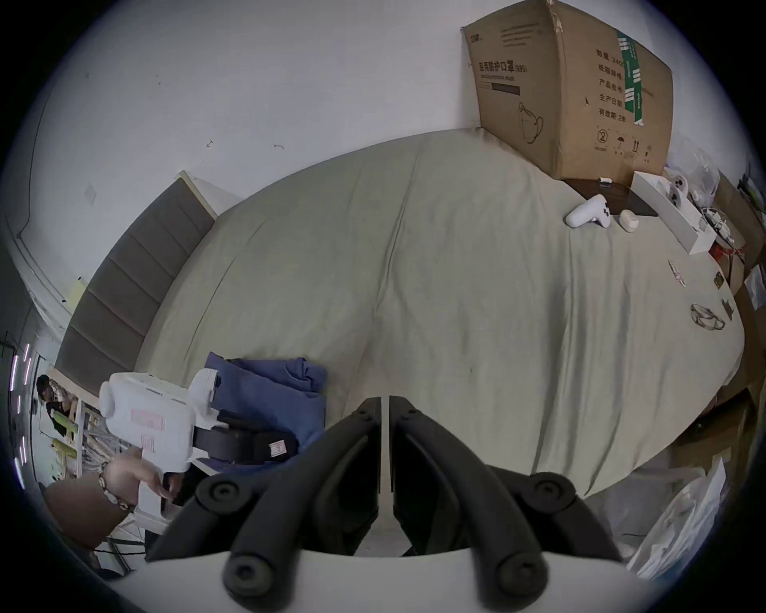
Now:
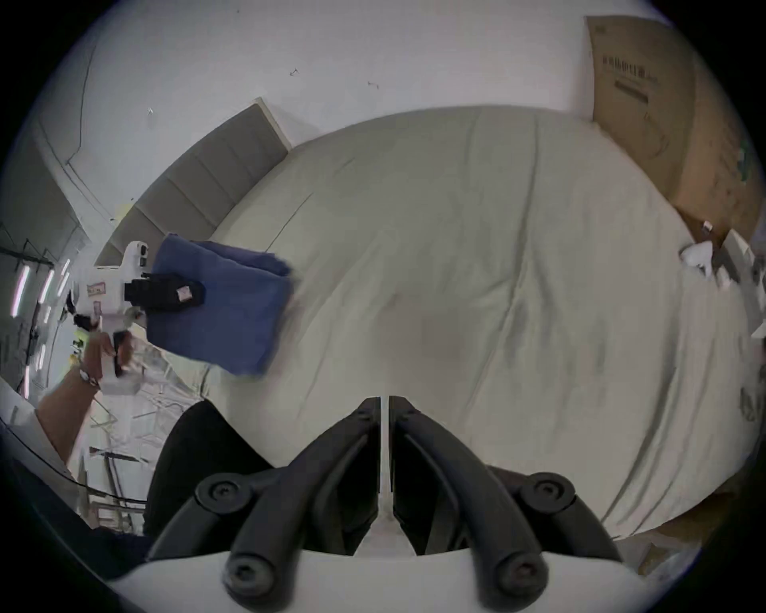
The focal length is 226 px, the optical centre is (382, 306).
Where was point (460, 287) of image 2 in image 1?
[334, 319]
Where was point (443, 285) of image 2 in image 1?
[323, 321]
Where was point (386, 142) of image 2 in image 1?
[290, 202]
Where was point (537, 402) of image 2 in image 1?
[404, 394]
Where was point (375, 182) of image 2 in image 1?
[278, 244]
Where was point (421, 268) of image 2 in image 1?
[307, 311]
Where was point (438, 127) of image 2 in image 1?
[333, 177]
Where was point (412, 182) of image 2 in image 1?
[305, 238]
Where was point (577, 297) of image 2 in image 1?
[435, 299]
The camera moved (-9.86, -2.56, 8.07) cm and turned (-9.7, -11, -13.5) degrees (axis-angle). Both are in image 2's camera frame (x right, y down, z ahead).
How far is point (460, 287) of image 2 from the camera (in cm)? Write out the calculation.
In image 1: (334, 319)
Lens distortion: small
With the camera's turn undone = (334, 319) rotated by (9.7, 11, 13.5) degrees = (380, 275)
Shift in x = 380 - 460 = -80 px
Pixels from centre = 380 - 382 = -2 px
Depth = (focal length * move right - pixels from centre * move ahead) / shift = (226 * (-9.86) - (-2) * 8.07) / (-80) = (-2228.36 - (-16.14)) / (-80) = -2212.22 / (-80) = 27.7 cm
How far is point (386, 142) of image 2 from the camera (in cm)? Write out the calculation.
In image 1: (290, 202)
Lens distortion: too large to triangulate
Depth by eye: about 60.1 cm
